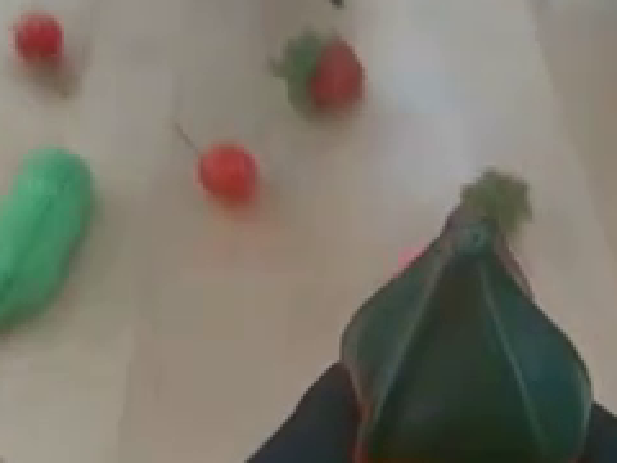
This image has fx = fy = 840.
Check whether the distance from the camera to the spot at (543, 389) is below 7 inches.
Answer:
yes
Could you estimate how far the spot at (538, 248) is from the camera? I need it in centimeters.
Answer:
33.3 centimeters
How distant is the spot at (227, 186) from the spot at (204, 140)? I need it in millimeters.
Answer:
52 millimeters
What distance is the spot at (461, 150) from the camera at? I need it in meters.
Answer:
0.381 meters
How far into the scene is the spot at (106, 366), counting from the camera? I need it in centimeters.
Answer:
31.0 centimeters
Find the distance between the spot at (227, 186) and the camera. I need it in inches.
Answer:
14.1 inches
